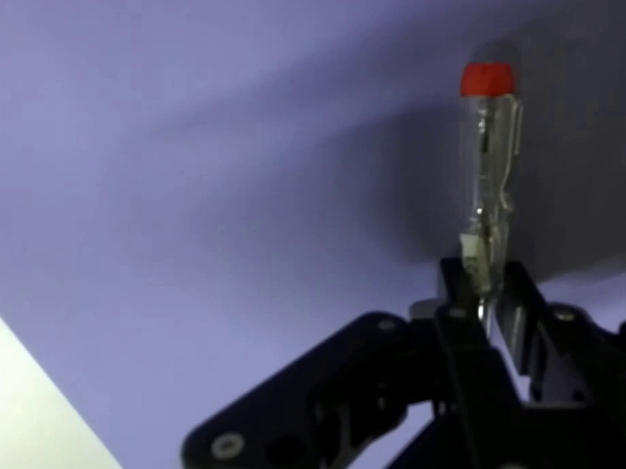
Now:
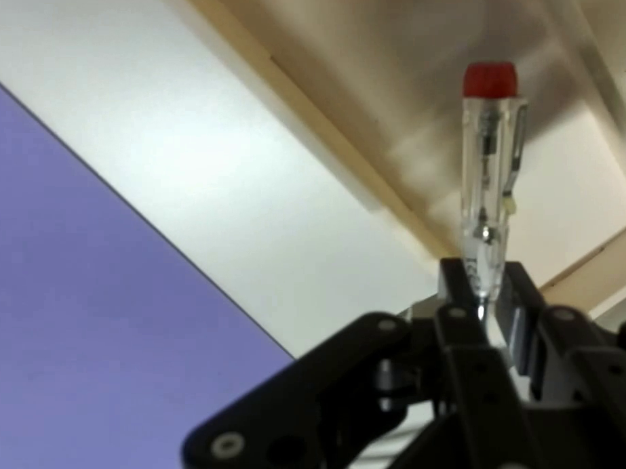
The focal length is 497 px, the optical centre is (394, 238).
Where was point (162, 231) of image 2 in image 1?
out of view
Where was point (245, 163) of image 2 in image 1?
out of view
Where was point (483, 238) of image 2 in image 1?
moved
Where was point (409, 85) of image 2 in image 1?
out of view
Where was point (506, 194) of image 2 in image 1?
moved
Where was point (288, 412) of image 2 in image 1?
on the gripper
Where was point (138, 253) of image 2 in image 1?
out of view
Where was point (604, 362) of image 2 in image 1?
on the gripper
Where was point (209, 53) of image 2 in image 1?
out of view
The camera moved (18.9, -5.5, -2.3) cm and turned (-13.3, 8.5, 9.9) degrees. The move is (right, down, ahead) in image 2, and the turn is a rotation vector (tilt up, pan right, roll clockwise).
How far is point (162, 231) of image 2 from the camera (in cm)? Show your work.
Match in image 1: out of view, so can't triangulate
Estimated depth ≈ 20.3 cm
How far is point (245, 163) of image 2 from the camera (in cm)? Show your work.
Match in image 1: out of view, so can't triangulate
Estimated depth ≈ 19.4 cm
